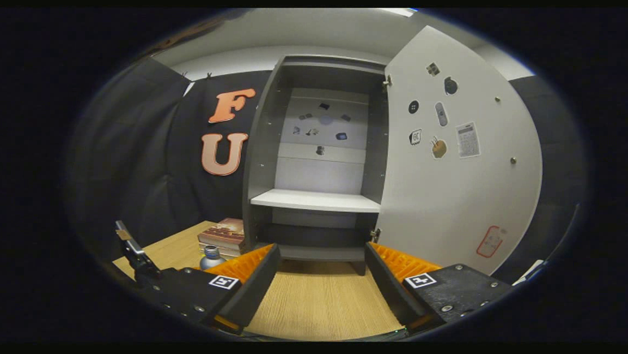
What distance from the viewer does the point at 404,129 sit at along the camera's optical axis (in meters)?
0.368

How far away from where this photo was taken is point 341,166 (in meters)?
0.808

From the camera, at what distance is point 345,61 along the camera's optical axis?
497 millimetres

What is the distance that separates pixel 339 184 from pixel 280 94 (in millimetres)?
524

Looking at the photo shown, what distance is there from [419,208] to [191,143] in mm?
1089

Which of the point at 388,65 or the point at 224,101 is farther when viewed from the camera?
the point at 224,101

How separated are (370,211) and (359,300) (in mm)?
327

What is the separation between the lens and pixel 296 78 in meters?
0.644

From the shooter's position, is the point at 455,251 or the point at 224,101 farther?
the point at 224,101

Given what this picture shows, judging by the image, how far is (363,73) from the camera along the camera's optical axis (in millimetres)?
537

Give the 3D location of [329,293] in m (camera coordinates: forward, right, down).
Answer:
(0.421, 0.044, 0.408)

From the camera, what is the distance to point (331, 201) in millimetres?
580

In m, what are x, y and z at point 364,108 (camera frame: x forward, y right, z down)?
(0.797, 0.256, -0.397)

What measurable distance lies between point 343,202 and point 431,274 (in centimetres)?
50.0

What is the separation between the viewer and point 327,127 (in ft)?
2.624

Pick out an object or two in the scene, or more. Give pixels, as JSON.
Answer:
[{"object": "cabinet", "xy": [315, 199]}]

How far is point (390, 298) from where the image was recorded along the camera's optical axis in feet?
0.229
